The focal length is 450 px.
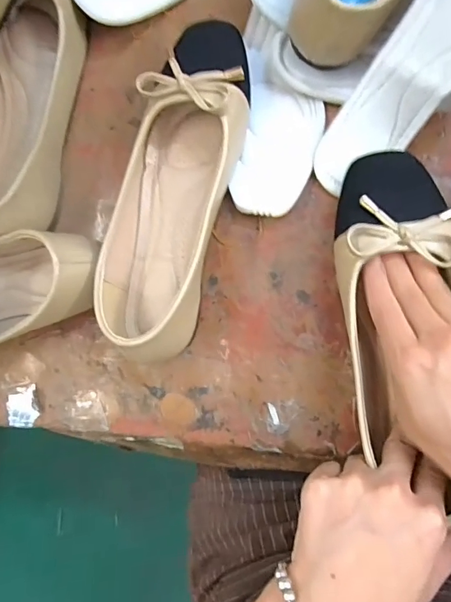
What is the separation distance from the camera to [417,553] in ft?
0.76

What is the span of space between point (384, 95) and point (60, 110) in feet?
0.78

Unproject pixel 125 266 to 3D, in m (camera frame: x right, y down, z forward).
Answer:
(-0.076, -0.026, 0.343)

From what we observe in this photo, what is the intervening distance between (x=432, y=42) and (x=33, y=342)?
35.7cm

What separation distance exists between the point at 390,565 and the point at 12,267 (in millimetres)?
327

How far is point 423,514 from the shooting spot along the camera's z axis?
9.26 inches

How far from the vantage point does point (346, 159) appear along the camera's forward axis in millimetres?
324

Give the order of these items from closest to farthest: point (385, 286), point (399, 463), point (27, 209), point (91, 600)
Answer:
1. point (399, 463)
2. point (385, 286)
3. point (27, 209)
4. point (91, 600)

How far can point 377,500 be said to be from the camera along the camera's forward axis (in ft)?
0.78

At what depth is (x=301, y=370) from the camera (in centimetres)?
33.8

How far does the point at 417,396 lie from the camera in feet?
0.81

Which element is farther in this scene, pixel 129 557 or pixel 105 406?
pixel 129 557

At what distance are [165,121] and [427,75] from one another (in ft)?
0.62

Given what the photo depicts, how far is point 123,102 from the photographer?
0.37 m

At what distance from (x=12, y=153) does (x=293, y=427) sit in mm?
315

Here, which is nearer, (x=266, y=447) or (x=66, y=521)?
(x=266, y=447)

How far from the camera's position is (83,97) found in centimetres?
37.0

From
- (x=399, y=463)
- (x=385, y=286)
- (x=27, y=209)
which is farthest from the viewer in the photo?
(x=27, y=209)

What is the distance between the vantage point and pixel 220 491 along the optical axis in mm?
420

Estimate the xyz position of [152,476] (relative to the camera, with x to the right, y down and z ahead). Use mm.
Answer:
(-238, 570, 1457)

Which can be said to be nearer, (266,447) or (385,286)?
(385,286)

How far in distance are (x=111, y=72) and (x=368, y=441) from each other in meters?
0.34

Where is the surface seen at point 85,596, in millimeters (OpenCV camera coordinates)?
(-411, 866, 1317)
